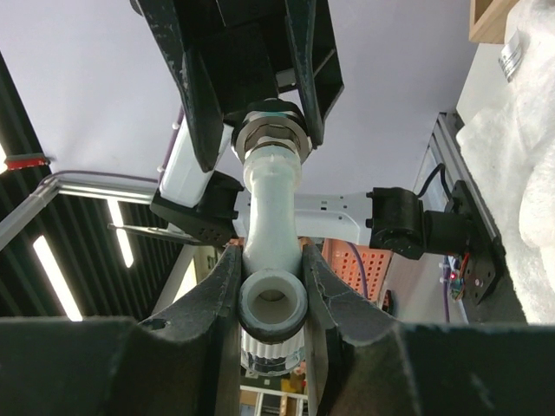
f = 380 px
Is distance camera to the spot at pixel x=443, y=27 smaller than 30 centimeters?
No
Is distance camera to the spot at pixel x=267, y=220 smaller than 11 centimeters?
No
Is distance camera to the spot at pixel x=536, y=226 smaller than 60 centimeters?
Yes
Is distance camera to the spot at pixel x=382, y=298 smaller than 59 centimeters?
No
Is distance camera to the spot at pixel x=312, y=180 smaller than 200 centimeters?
Yes
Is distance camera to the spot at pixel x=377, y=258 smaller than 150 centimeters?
Yes
